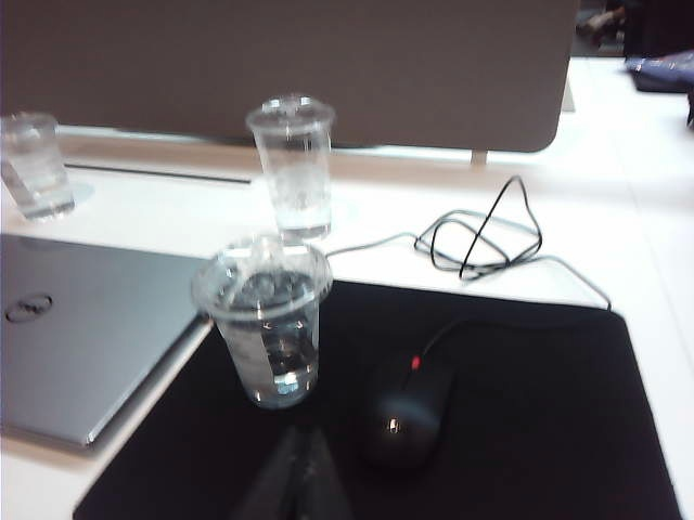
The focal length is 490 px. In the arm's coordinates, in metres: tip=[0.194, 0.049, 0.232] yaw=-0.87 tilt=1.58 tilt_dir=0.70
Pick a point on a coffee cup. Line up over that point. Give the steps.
Coffee cup: pixel (267, 326)
Spot straight below the gripper: below the image
Gap right in the image ≈ -0.054 m
Gap up in the image ≈ 0.188 m
Image right, in the arm's axes = (cos(yaw), sin(yaw)) = (cos(-0.87), sin(-0.87)) = (0.645, -0.764)
Image up, in the arm's axes = (-sin(yaw), cos(yaw)) = (0.764, 0.645)
Move = gap right × image right + gap up × image up = -0.054 × (0.645, -0.764) + 0.188 × (0.764, 0.645) = (0.109, 0.163) m
Goal = tip + move = (0.194, 0.049) + (0.109, 0.163) = (0.303, 0.212) m
Length of the move = √(0.109² + 0.163²) = 0.196 m
Lined up to begin with (within 0.02 m)? 0.196 ≥ 0.02, so no
